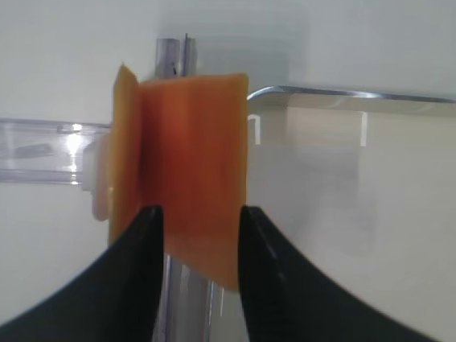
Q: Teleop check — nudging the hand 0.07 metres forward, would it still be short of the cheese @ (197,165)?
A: no
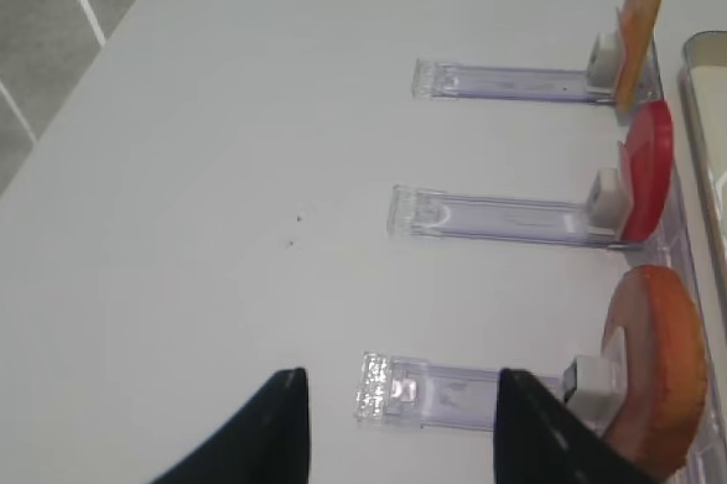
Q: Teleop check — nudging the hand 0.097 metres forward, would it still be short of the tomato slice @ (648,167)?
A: yes
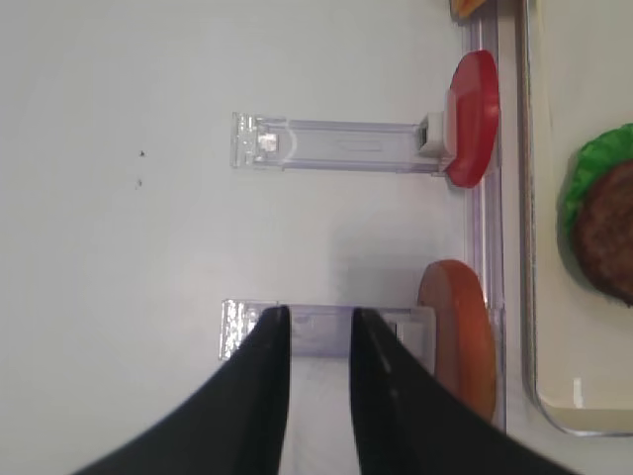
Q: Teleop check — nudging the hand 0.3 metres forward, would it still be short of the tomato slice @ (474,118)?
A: no
